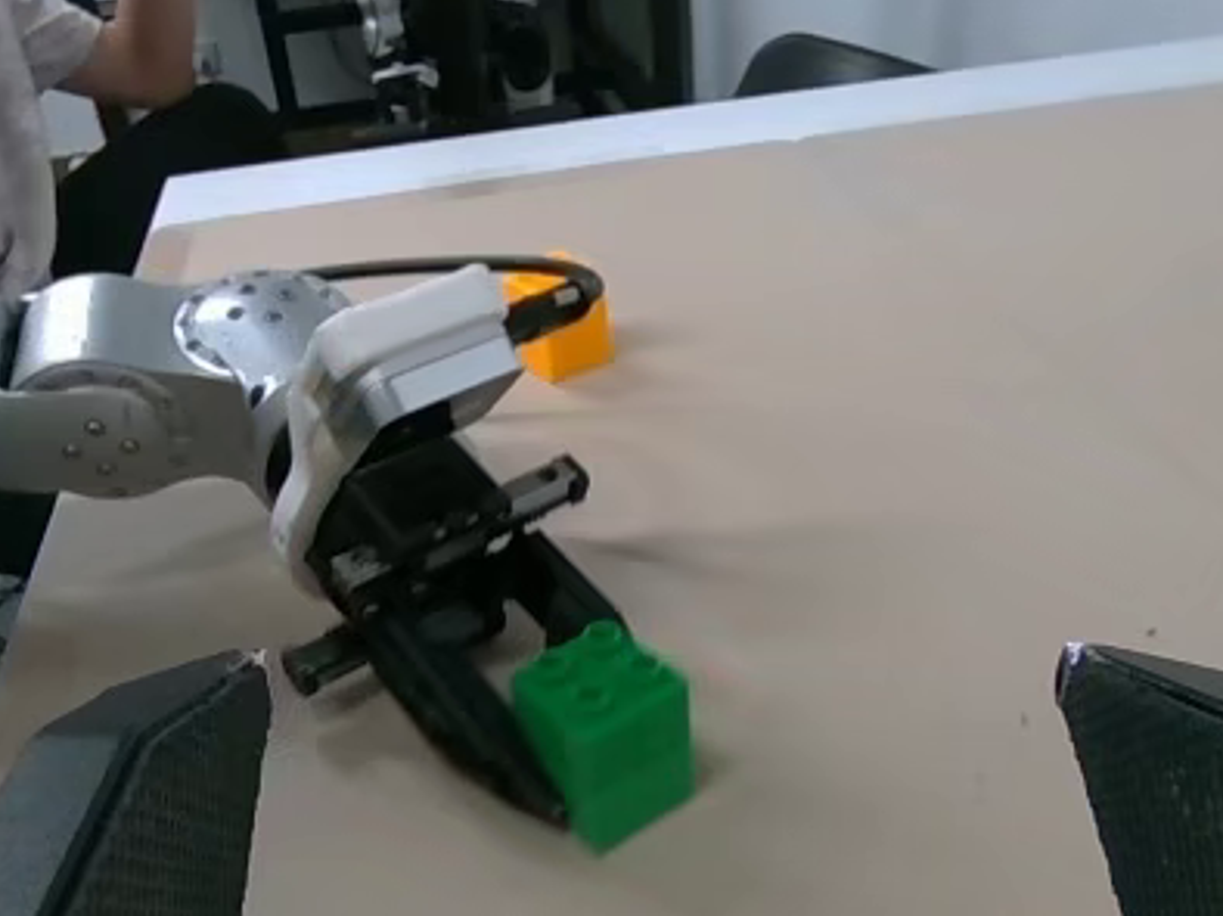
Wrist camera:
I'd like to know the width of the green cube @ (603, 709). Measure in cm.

3.8 cm

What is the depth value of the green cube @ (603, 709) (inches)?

11.4 in

